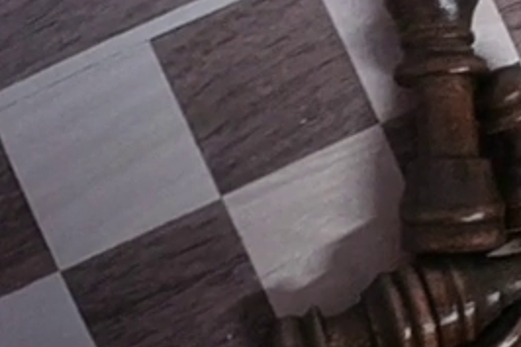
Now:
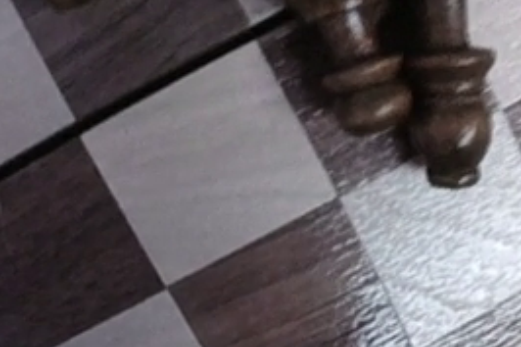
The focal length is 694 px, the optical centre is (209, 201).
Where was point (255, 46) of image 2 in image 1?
out of view
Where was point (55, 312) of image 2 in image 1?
out of view
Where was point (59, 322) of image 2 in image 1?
out of view
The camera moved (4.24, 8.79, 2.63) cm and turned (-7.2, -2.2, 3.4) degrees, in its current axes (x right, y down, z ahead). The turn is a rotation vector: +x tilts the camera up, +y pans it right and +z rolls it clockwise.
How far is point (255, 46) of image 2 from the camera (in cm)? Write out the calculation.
Match in image 1: out of view, so can't triangulate
Depth by eye: about 10.3 cm
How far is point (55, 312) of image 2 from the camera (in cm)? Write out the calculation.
Match in image 1: out of view, so can't triangulate
Depth by eye: about 11.0 cm
